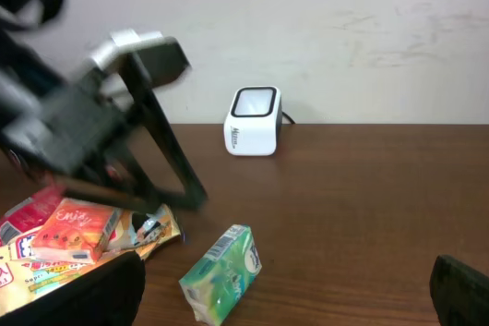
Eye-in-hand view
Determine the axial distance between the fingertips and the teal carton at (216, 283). About 0.108 meters.
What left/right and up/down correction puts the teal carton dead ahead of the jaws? 0.058 meters to the left, 0.123 meters down.
